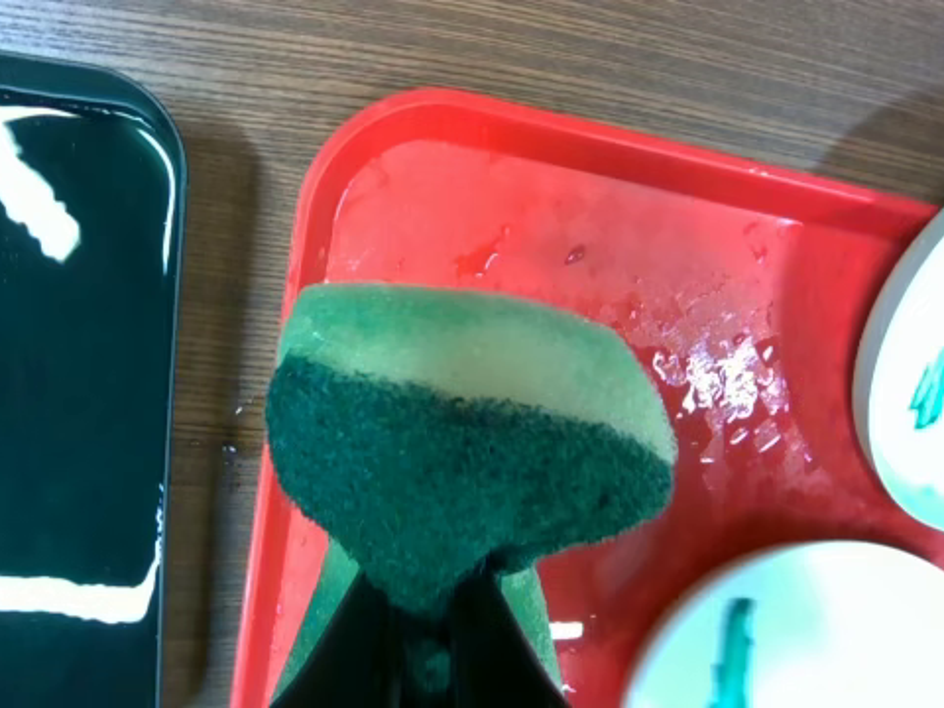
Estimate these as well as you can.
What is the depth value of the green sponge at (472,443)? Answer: About 7.3 centimetres
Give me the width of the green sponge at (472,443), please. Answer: About 4.9 centimetres
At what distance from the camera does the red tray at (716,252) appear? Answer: About 25.5 centimetres
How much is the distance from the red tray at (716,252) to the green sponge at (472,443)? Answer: About 21.9 centimetres
